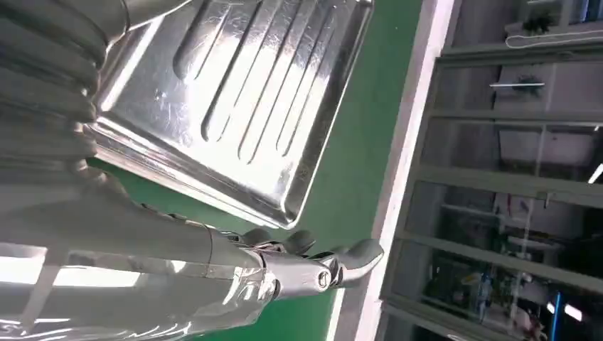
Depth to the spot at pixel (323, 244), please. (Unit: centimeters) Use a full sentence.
Looking through the camera, the spot at pixel (323, 244) is about 58.3 cm away.

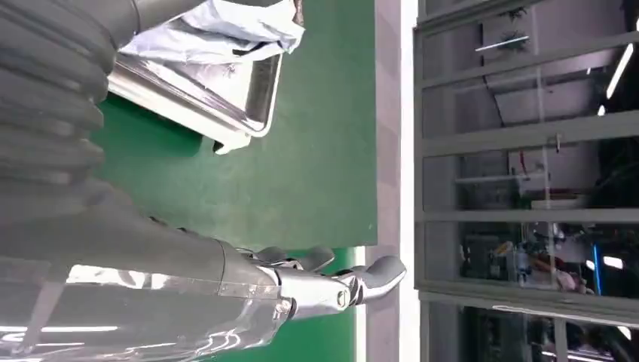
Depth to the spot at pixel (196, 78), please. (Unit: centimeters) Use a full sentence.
Looking through the camera, the spot at pixel (196, 78) is about 26.1 cm away.

